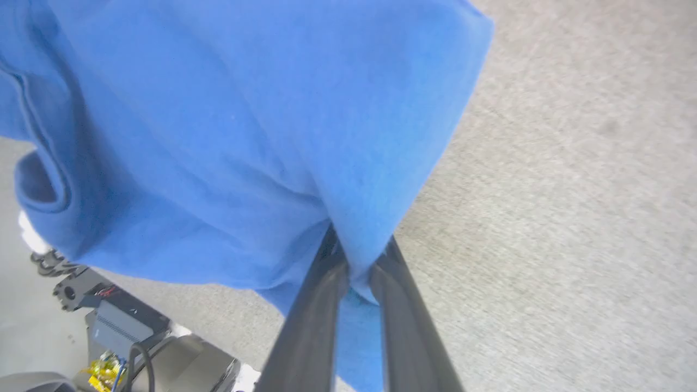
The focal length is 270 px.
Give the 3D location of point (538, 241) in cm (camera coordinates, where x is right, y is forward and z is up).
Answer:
(9.2, 12.8, -2.3)

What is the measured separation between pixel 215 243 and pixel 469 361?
15.1 centimetres

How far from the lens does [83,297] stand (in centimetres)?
42.8

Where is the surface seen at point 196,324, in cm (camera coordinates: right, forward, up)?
(-10.7, 18.6, -9.2)

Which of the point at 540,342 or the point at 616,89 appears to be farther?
the point at 540,342

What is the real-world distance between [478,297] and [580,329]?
5.4 cm

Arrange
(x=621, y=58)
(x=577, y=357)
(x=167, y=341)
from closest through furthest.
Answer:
1. (x=621, y=58)
2. (x=577, y=357)
3. (x=167, y=341)

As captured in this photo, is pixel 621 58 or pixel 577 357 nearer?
pixel 621 58

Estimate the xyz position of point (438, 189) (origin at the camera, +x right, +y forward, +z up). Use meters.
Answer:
(0.043, 0.130, 0.003)

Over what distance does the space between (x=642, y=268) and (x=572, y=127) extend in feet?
0.257

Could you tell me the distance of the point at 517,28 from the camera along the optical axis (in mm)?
115

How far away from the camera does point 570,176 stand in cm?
12.1

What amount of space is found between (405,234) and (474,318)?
5.9 centimetres

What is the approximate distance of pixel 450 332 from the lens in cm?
14.5

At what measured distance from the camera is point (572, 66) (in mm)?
115

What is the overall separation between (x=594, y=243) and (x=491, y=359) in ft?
0.263

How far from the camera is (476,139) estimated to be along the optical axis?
0.124m

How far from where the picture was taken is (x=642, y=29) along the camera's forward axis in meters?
0.110

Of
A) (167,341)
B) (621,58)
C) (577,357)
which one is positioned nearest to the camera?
(621,58)

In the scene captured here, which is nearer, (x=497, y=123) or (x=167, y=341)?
(x=497, y=123)

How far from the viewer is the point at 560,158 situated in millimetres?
121

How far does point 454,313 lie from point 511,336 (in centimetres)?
3.2

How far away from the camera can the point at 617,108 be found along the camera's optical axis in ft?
0.378
